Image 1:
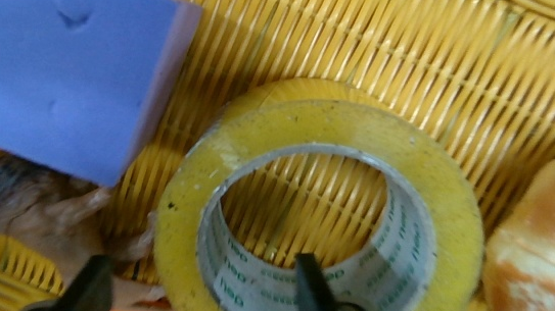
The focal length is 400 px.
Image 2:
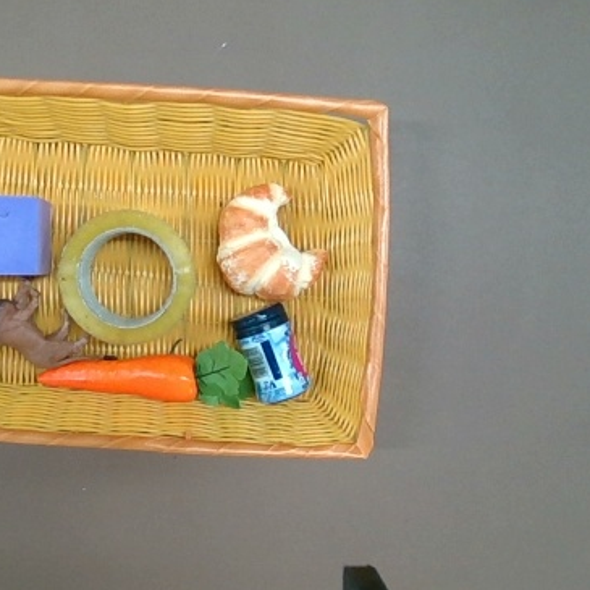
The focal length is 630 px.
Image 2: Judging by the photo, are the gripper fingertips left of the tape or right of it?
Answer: right
